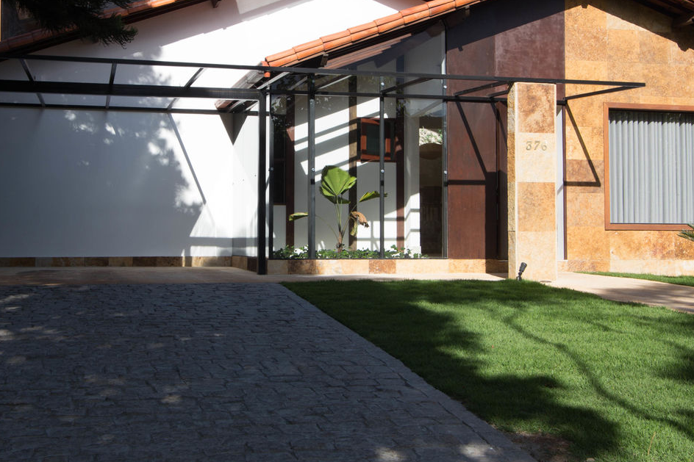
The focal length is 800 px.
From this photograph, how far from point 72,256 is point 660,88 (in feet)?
35.2

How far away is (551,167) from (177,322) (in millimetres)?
6743

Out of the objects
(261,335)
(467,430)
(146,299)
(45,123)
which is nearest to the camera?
(467,430)

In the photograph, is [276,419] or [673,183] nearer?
[276,419]

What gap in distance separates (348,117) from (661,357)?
876 cm

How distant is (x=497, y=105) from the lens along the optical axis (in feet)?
46.0

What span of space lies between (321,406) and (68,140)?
9687mm

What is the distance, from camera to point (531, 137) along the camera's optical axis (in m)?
12.4

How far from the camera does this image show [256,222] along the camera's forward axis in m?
14.6

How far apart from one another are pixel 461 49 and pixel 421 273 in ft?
12.8

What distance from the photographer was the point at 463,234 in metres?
13.9

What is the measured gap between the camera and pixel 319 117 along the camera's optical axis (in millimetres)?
14468

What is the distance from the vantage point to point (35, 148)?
13442mm

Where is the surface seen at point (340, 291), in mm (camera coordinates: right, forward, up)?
(-101, 10384, -774)

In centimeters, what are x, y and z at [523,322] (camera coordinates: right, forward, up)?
(179, 845, -94)

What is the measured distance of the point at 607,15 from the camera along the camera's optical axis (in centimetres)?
1429

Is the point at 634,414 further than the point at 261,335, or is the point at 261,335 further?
the point at 261,335

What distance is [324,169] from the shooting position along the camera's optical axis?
47.8ft

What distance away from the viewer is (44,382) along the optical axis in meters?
6.00

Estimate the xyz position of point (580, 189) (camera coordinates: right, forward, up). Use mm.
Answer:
(3973, 14101, 718)

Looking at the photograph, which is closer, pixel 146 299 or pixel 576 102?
pixel 146 299

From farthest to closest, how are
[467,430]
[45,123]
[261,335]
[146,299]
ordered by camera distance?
[45,123] → [146,299] → [261,335] → [467,430]

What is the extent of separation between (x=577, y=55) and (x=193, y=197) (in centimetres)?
718
